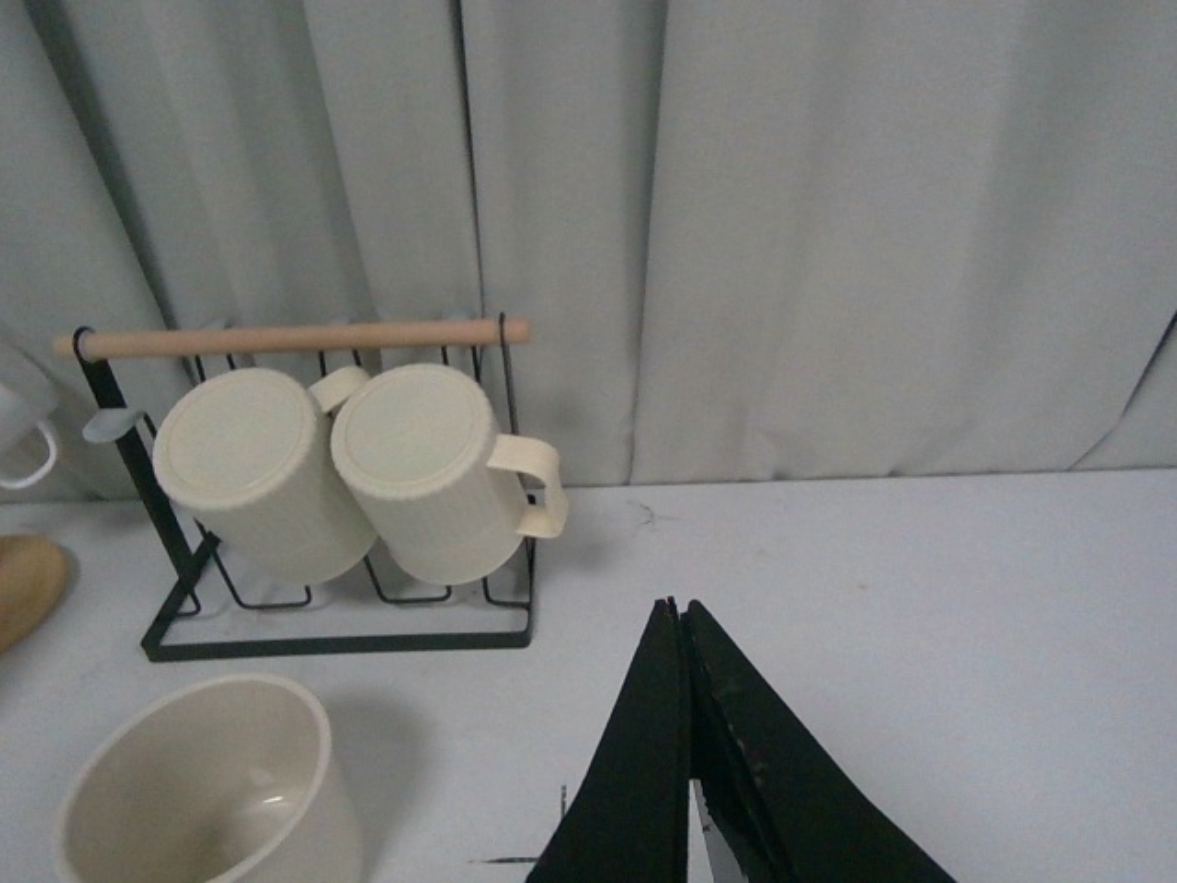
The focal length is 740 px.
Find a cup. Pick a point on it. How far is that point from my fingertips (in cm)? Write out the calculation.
Where the fingertips would meet: at (646, 615), depth ≈ 10.0 cm
Cup: at (217, 786), depth ≈ 32.2 cm
Forward = object depth - fingertip depth = 32.2 - 10.0 = 22.2 cm
Right of the fingertips ≈ -17.2 cm
Down from the fingertips ≈ 12.6 cm
Total distance = sqrt(forward^2 + right^2 + down^2) = sqrt(22.2^2 + (-17.2)^2 + 12.6^2) = 30.8 cm
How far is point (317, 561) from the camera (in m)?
0.38
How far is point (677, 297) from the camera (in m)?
0.44
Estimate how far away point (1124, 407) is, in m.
0.51
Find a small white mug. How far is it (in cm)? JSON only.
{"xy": [423, 455], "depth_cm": 32.8}
